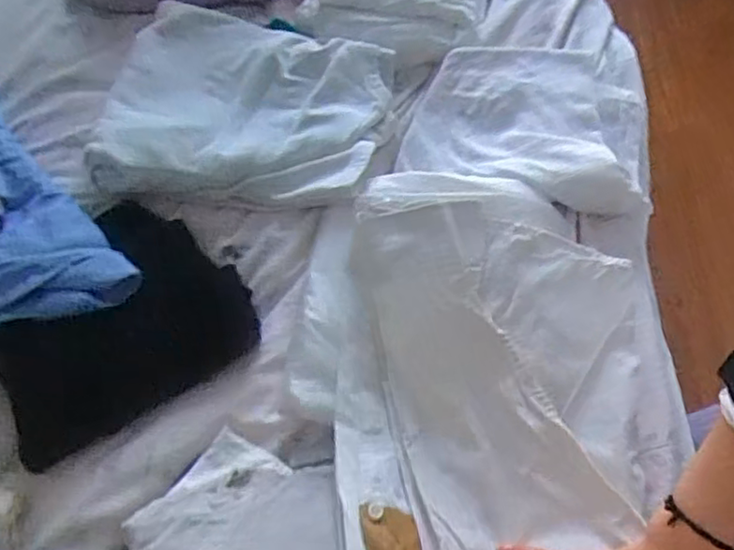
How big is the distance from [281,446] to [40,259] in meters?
0.282

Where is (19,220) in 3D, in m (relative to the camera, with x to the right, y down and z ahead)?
(-0.348, -0.054, 0.644)

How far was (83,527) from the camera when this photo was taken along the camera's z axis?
20.93 inches

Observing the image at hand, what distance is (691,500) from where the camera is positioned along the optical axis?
41.8cm

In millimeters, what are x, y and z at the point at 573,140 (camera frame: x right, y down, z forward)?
(214, -140, 679)

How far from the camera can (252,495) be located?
51.4cm

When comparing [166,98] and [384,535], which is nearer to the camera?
[384,535]

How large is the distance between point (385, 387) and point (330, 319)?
86 mm

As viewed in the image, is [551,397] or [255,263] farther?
[255,263]

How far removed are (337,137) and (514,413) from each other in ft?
1.140

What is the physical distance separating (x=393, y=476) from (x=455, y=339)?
12.9cm

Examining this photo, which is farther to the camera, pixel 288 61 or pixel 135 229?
pixel 288 61

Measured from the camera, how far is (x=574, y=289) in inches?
22.78

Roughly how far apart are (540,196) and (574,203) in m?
0.044

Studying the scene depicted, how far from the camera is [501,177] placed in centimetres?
66.6

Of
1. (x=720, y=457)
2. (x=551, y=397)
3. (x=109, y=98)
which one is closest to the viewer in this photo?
(x=720, y=457)

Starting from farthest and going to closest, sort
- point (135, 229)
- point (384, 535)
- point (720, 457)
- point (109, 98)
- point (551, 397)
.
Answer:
point (109, 98) → point (135, 229) → point (551, 397) → point (384, 535) → point (720, 457)

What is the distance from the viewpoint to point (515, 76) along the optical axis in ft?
2.448

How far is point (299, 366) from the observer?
0.598 meters

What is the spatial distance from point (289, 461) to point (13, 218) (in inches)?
14.50

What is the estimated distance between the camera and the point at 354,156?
0.689m

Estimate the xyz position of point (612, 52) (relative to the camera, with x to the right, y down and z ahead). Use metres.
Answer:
(0.297, -0.269, 0.792)

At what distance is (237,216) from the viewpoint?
26.99 inches
